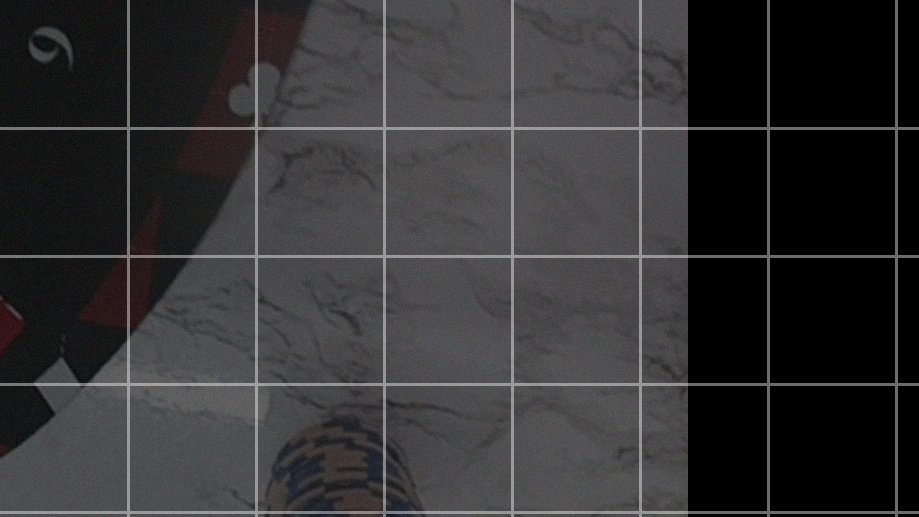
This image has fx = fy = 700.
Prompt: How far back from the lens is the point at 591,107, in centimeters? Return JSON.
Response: {"result_cm": 18.0}

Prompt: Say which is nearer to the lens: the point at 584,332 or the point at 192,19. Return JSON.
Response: {"result": "point at 192,19"}

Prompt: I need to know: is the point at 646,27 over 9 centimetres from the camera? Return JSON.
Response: {"result": true}

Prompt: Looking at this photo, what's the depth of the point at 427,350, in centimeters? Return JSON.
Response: {"result_cm": 18.8}

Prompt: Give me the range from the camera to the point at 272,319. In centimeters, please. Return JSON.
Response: {"result_cm": 18.3}

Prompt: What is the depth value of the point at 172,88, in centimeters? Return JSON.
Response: {"result_cm": 16.7}

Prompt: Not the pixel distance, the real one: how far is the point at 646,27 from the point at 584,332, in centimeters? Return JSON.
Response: {"result_cm": 8.7}

